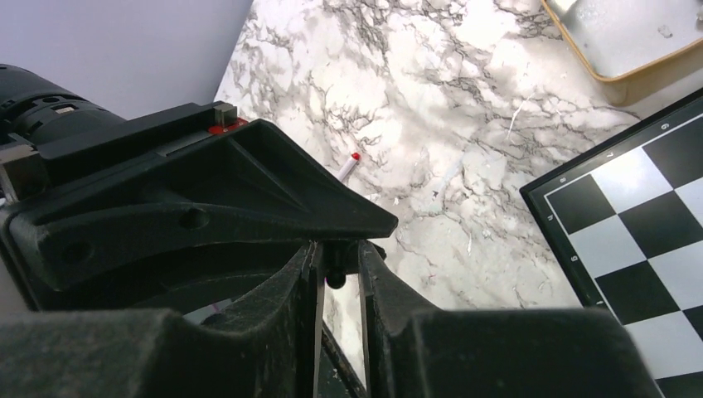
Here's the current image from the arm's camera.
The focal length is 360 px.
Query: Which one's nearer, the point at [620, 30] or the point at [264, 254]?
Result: point at [264, 254]
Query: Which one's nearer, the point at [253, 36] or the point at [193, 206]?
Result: point at [193, 206]
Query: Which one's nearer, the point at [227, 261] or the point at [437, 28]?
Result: point at [227, 261]
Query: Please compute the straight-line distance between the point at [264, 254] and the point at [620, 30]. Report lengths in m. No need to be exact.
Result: 0.28
